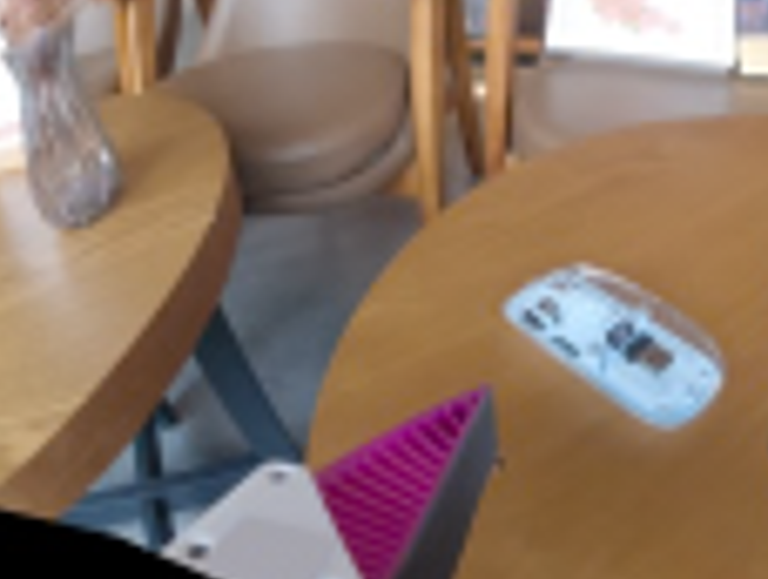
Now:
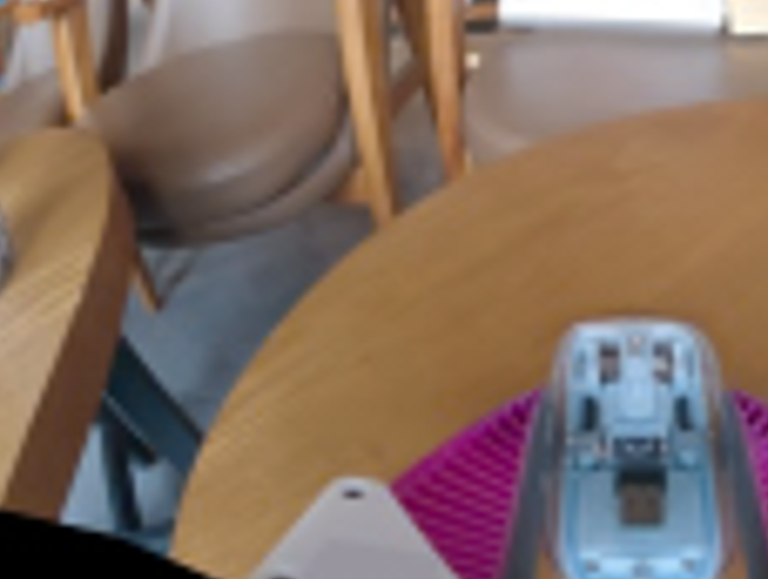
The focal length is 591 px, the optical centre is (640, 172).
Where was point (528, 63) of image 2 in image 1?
[568, 86]
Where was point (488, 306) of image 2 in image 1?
[574, 226]
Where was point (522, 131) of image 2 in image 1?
[567, 137]
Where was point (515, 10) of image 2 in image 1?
[558, 41]
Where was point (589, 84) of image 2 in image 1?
[621, 105]
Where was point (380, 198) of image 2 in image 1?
[429, 192]
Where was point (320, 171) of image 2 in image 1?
[380, 163]
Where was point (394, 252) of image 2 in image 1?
[500, 192]
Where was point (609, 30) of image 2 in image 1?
[636, 64]
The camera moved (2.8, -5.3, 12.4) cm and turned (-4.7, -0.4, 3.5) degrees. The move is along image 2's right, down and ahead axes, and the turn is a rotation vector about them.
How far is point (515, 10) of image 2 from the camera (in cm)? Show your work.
Same point in image 1: (558, 41)
Lens distortion: too large to triangulate
Depth by eye: about 74.0 cm
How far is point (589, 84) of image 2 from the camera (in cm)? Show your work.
Same point in image 1: (621, 105)
Lens distortion: small
With the camera's turn undone = (621, 105) rotated by (4.7, 0.4, -3.5) degrees = (619, 57)
Shift in x = 619 - 589 = 30 px
Pixels from centre = 619 - 640 = -21 px
Depth = (focal length * move right - pixels from centre * move ahead) / shift = (591 * 2.8 - (-21) * 12.4) / 30 = (1654.8 - (-260.4)) / 30 = 1915.2 / 30 = 63.8 cm
